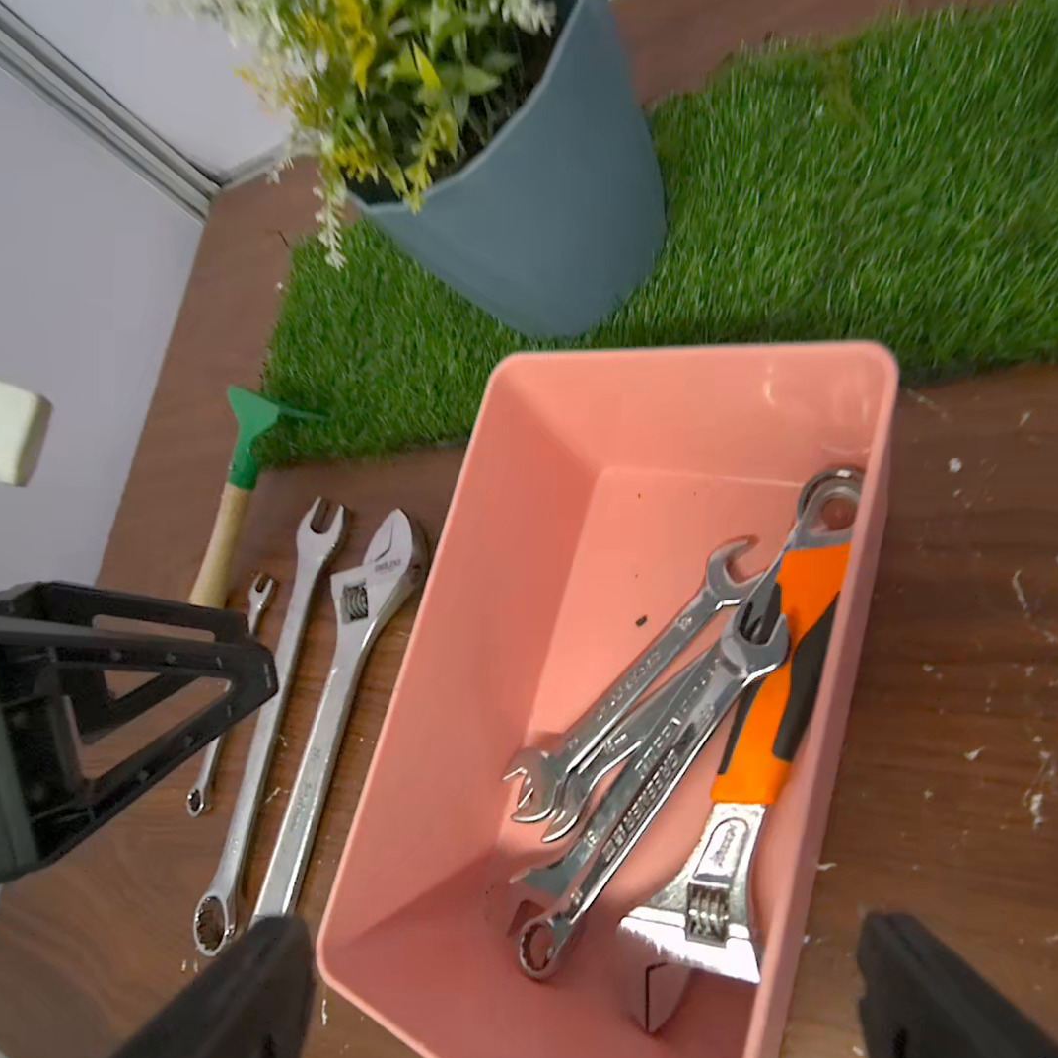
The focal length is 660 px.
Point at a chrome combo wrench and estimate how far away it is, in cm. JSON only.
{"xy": [574, 881], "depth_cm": 27.7}
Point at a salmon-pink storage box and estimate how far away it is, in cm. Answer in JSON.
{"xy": [647, 454], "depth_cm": 30.9}
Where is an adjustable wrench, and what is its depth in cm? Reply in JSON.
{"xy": [371, 589], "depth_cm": 39.3}
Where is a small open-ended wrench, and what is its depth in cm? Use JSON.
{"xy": [259, 585], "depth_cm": 45.9}
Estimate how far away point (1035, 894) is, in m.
0.213
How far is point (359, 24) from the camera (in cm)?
23.6
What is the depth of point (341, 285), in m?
0.492
